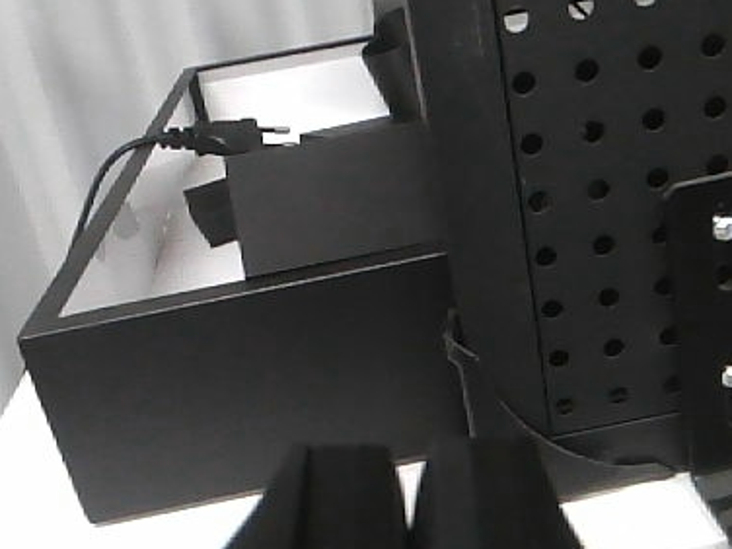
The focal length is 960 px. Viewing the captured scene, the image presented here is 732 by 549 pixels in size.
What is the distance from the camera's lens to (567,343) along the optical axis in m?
0.27

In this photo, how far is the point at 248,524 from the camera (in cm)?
9.3

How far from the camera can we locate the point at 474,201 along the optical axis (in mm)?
253

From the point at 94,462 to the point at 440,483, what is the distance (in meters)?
0.24

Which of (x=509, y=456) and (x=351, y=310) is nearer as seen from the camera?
(x=509, y=456)

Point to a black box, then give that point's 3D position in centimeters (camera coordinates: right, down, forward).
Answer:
[248,328], at (-3.6, 1.7, 29.9)

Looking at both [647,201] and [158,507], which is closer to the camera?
[647,201]

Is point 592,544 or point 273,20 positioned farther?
point 273,20

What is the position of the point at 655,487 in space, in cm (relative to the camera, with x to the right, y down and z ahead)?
(8.7, 6.4, 28.8)

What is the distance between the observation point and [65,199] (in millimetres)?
999

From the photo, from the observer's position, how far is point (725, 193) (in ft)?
0.83

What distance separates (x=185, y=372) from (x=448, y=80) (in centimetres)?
12.8

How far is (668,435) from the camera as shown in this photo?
28.3cm

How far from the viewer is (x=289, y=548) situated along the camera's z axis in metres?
0.09

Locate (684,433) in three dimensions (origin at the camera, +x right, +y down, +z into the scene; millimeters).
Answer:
(95, 47, 283)

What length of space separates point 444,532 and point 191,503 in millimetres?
249

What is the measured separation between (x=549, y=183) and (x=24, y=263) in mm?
913

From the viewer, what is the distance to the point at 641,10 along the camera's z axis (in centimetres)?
23.6
